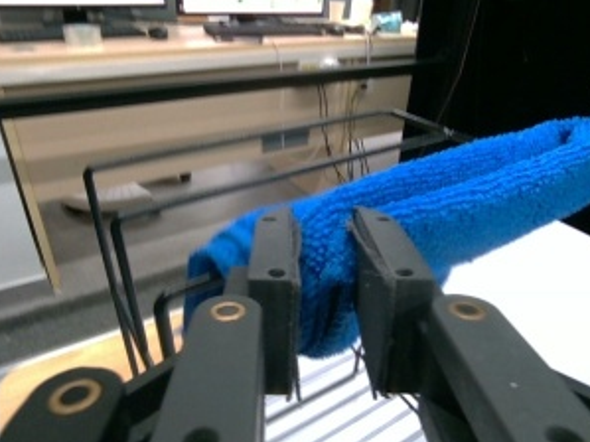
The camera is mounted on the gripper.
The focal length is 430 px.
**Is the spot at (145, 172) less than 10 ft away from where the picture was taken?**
Yes

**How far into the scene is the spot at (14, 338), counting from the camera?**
About 3.9 ft

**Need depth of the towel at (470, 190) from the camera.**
About 0.5 ft

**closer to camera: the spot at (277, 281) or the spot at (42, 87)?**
The spot at (277, 281)

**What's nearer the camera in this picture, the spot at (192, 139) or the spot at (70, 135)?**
The spot at (70, 135)

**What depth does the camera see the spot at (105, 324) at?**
About 4.2 ft

